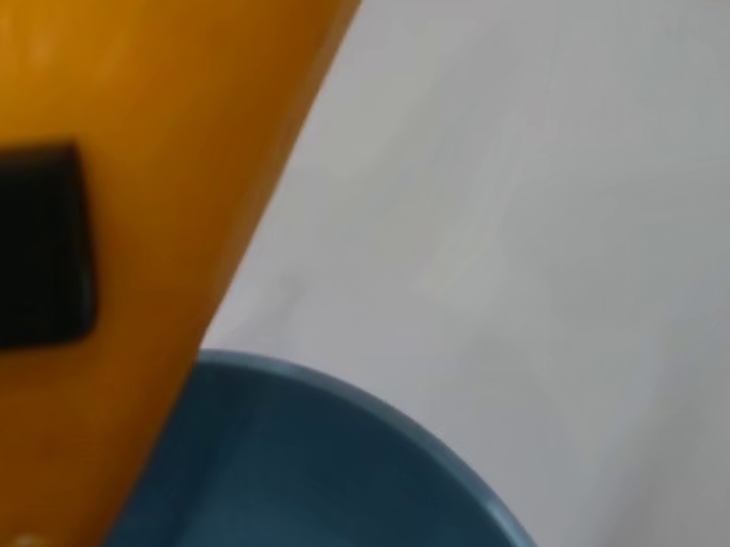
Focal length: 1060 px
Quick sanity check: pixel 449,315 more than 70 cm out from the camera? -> no
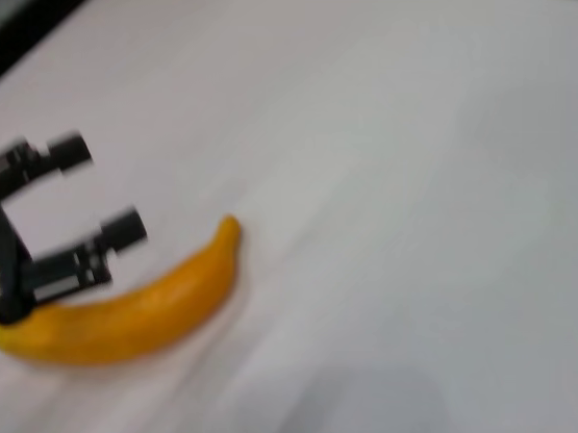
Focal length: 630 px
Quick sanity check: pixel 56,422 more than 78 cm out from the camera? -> no
